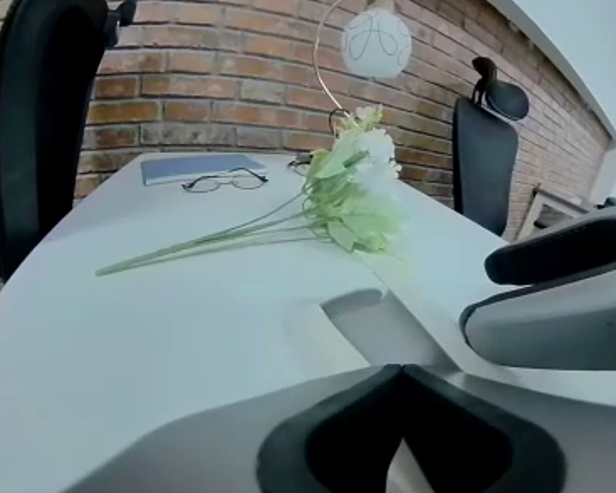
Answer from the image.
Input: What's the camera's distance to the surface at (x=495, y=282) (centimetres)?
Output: 13 centimetres
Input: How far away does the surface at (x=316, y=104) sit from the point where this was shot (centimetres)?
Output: 66 centimetres
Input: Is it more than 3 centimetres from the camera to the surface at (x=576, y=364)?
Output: yes
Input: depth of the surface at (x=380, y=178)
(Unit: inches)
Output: 9 inches
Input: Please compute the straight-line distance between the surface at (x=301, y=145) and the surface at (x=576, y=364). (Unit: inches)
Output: 29 inches
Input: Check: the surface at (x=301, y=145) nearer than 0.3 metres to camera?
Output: no
